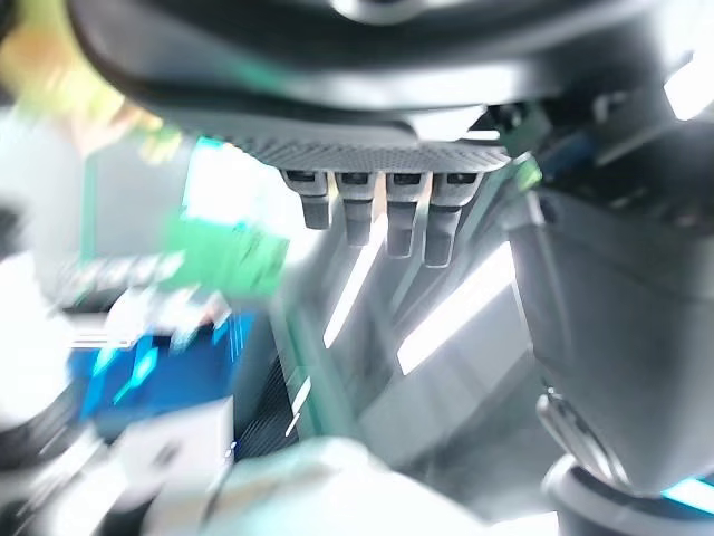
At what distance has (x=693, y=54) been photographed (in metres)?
0.039

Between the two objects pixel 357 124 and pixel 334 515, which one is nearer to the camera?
pixel 357 124

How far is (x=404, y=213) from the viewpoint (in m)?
0.169

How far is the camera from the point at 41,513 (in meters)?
0.200

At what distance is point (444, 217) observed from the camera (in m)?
0.163

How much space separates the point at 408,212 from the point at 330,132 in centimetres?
11.1

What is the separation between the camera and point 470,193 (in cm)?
13.2

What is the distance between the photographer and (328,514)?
209 mm

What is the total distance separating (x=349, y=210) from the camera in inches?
6.79

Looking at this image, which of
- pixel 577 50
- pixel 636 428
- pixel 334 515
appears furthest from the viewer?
pixel 334 515

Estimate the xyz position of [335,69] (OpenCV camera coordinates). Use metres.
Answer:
(-0.005, -0.030, 0.049)

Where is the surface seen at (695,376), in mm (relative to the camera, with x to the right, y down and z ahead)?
(49, 15, 51)

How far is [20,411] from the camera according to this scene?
0.215 metres

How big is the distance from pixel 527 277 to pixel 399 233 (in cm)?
12.1

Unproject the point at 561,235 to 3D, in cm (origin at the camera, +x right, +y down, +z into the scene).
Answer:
(3.2, -0.8, 5.7)

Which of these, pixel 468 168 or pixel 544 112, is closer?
pixel 544 112

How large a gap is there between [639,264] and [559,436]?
5.1 centimetres

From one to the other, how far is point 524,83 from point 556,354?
5.2 cm

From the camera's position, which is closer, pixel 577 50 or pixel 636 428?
pixel 577 50

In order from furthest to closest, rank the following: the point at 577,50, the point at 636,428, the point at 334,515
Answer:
1. the point at 334,515
2. the point at 636,428
3. the point at 577,50

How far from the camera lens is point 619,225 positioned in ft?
0.162

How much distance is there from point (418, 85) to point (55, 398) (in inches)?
12.55
